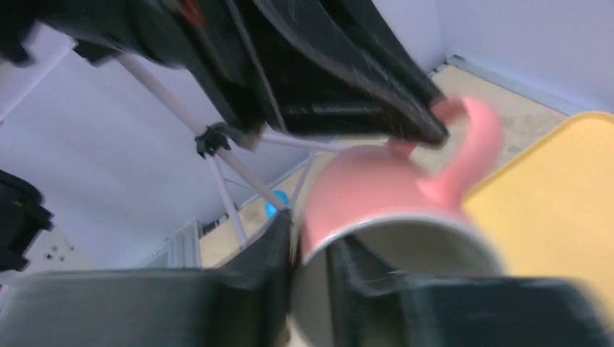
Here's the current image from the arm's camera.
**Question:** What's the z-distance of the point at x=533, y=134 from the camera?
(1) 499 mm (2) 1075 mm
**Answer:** (1) 499 mm

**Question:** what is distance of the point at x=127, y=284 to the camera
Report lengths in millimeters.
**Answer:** 33 mm

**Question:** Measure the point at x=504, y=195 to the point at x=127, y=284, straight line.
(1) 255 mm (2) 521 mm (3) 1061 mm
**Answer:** (2) 521 mm

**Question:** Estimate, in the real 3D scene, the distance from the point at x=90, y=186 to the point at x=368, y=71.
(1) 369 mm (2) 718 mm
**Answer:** (2) 718 mm

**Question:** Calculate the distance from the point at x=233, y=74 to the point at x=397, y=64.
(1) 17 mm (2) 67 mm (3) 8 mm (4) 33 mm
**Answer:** (2) 67 mm

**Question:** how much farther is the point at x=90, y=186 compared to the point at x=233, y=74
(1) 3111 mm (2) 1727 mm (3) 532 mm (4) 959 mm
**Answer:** (3) 532 mm

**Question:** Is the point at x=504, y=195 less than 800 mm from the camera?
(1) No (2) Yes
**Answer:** (2) Yes

